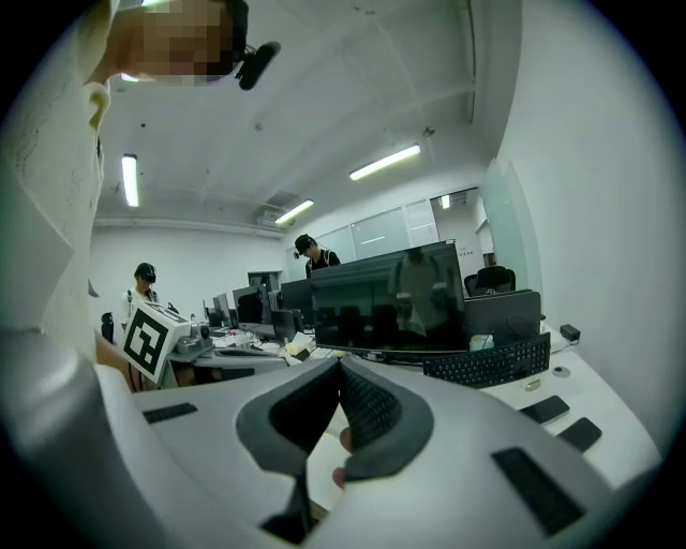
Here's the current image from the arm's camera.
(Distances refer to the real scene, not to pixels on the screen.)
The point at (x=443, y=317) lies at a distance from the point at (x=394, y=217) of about 2.81m.
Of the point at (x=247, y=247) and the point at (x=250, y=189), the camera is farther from the point at (x=247, y=247).
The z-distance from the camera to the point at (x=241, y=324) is 1.24m.
